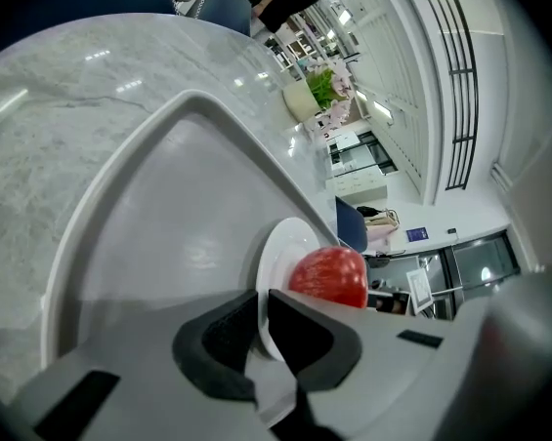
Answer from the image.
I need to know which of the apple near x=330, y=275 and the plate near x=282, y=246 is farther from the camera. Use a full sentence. Given the apple near x=330, y=275 and the plate near x=282, y=246, the farther one from the lens is the plate.
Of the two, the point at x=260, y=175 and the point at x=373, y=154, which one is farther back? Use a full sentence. Of the point at x=260, y=175 and the point at x=373, y=154, the more distant from the viewpoint is the point at x=373, y=154.
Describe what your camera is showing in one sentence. A gripper with black fingertips is over a light-coloured tray on a marbled table, close to a red apple and a white plate, with a bright indoor room in the background.
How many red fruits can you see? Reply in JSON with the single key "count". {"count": 1}
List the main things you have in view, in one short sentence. I can see a red apple, a small white plate, a large tray, a marbled tabletop, a green plant and black gripper fingers.
